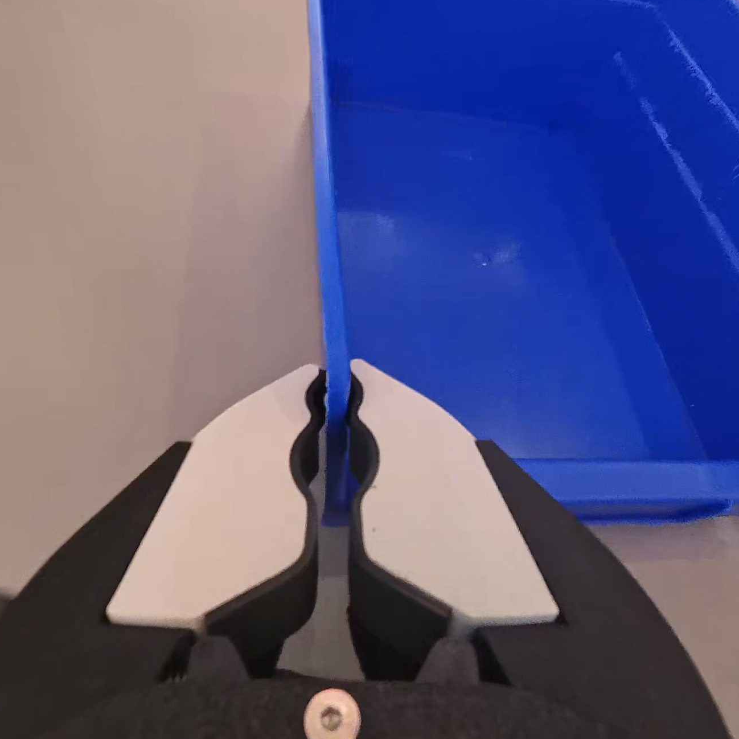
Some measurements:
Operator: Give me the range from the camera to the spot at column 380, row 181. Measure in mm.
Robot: ~288 millimetres
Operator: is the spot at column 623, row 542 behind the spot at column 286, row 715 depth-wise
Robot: yes
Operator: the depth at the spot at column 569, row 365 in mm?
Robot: ~242 millimetres
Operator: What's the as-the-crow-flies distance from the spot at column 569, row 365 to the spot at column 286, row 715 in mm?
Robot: ~228 millimetres
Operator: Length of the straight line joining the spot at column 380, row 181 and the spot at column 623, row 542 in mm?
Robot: ~231 millimetres
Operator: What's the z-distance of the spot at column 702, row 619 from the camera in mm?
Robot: ~189 millimetres
